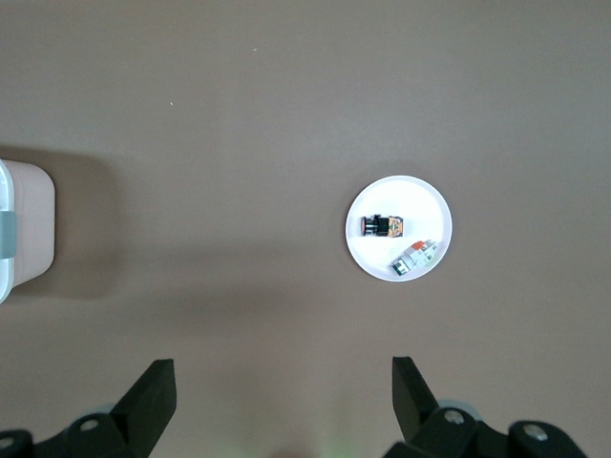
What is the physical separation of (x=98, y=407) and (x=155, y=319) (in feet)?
0.68

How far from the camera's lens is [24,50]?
1.991ft

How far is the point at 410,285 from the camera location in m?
0.67

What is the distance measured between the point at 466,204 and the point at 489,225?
5.7 cm

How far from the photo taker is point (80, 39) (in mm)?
606

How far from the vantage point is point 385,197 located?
25.24 inches

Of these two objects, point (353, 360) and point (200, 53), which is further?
point (353, 360)

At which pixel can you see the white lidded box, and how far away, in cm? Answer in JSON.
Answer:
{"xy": [30, 230], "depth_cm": 55.8}

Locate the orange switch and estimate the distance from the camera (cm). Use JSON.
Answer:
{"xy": [383, 225], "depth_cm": 62.8}

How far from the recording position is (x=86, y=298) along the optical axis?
0.66 meters

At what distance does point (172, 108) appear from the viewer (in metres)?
0.62

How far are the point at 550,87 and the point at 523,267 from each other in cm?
31.7

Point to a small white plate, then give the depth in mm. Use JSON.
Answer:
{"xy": [411, 195], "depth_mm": 641}

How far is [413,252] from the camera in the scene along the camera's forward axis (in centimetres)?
63.5

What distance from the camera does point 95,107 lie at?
620 millimetres

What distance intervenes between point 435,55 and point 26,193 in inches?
26.81

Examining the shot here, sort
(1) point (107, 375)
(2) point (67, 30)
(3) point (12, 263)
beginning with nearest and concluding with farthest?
1. (3) point (12, 263)
2. (2) point (67, 30)
3. (1) point (107, 375)

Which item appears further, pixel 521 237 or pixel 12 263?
pixel 521 237

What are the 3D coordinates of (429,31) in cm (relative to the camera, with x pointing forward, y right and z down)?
(61.3, 20.3, -33.3)

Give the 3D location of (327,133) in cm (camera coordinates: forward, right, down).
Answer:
(63.2, 3.5, -16.7)
